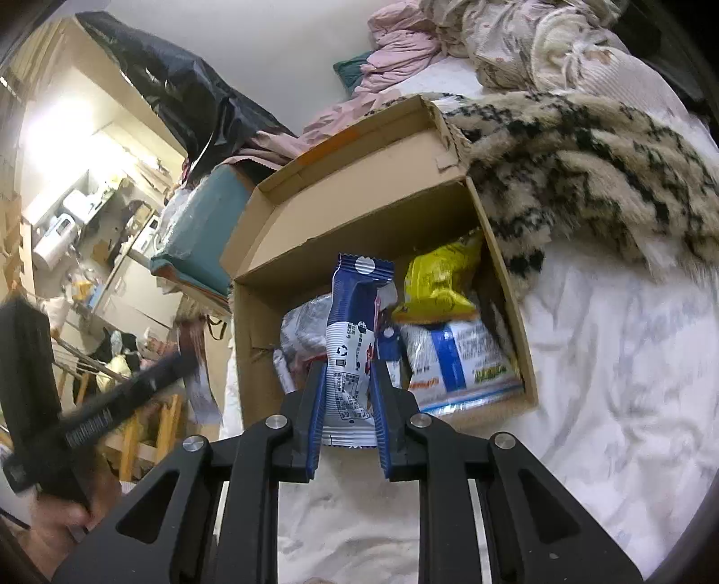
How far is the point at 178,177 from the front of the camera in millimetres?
2647

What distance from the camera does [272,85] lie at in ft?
3.819

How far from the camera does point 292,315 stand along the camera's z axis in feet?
1.058

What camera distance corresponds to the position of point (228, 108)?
2.337ft

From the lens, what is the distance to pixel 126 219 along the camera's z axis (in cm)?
226.6

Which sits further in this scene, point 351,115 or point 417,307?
point 351,115

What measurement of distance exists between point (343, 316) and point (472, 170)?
23.2 cm

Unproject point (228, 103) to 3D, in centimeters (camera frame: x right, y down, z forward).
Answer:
(-40.9, -66.9, 70.7)

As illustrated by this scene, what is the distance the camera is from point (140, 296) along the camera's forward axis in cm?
208.3

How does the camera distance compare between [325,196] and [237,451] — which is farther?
[325,196]

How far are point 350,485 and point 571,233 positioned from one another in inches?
14.73

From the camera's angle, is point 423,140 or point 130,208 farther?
point 130,208

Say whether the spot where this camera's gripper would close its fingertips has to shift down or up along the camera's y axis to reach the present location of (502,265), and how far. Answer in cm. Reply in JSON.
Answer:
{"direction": "up", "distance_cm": 5.9}

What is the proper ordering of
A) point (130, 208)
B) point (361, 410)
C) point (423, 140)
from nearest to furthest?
point (361, 410) → point (423, 140) → point (130, 208)

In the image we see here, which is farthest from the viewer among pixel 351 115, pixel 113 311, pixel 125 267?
pixel 125 267

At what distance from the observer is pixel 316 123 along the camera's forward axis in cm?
103.7

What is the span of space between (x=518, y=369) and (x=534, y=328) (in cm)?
6.2

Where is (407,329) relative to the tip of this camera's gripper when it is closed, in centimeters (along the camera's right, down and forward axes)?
(5.5, -0.7, 12.6)

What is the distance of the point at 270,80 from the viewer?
3.739 feet

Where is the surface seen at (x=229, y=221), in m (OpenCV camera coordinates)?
(-0.335, -0.218, 0.710)

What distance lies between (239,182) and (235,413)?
0.717m

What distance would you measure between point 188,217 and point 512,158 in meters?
0.669

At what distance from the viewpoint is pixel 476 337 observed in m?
0.212

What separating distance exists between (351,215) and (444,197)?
8.6 centimetres

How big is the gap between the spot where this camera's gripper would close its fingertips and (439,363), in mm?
113

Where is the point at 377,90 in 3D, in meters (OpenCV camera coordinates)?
(0.126, -0.897, 0.936)

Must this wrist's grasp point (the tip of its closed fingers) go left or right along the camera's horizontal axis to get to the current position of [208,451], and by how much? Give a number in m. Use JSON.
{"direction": "left", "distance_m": 0.042}
